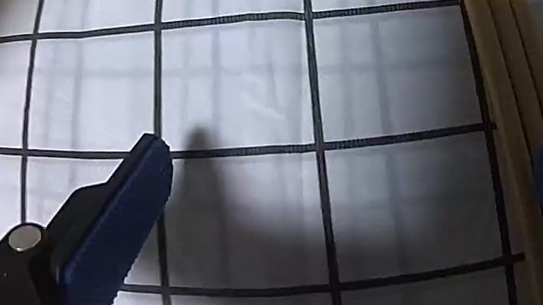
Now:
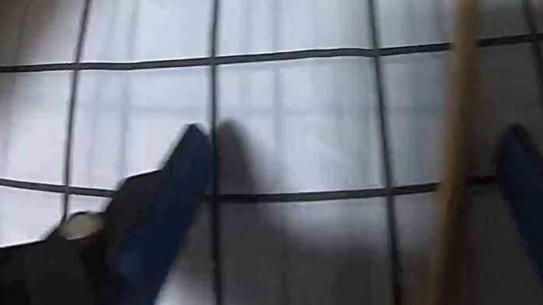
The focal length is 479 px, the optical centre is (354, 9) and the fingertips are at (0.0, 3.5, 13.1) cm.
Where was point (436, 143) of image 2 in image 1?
[366, 100]
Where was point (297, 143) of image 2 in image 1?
[232, 101]
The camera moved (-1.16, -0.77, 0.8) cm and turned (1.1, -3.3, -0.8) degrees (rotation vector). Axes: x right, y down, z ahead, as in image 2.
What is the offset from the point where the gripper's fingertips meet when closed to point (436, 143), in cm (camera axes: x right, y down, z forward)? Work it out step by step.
Match in image 1: (366, 100)
Lens distortion: too large to triangulate
Depth by eye ≈ 12.3 cm
Right of the camera ≈ 2.2 cm
Down from the camera ≈ 3.6 cm
Offset = (right, down, depth) - fingertips = (2.2, 3.6, 12.3) - (0.0, 3.5, 13.1) = (2.2, 0.1, -0.8) cm
Would closing now pinch that exact spot? maybe
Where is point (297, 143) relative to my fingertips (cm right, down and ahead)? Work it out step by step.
Match in image 1: (232, 101)
Lens distortion: too large to triangulate
Depth by eye ≈ 12.4 cm
Right of the camera = (x - centre x) · depth / focal length = (297 - 354) · 12.4 / 479 = -1.5 cm
Down from the camera = (y - centre y) · depth / focal length = (143 - 9) · 12.4 / 479 = 3.5 cm
Offset = (right, down, depth) - fingertips = (-1.5, 3.5, 12.4) - (0.0, 3.5, 13.1) = (-1.5, 0.0, -0.7) cm
Would closing now pinch that exact spot? yes
